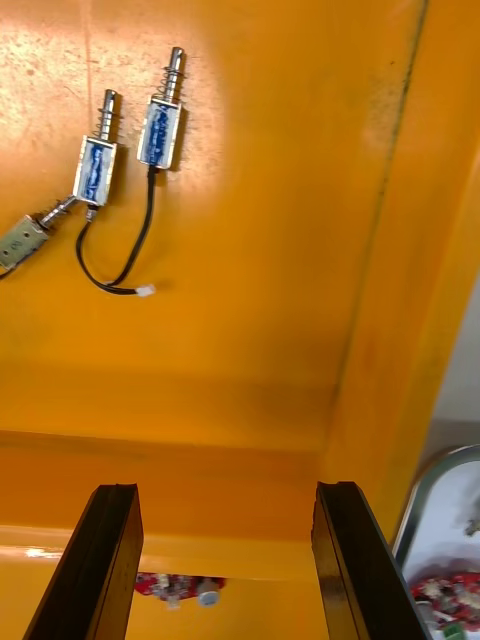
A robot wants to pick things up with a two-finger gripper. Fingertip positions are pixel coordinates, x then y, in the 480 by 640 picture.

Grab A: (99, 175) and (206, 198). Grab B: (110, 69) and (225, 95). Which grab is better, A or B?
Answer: A

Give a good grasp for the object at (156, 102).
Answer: [[115, 200], [190, 200]]

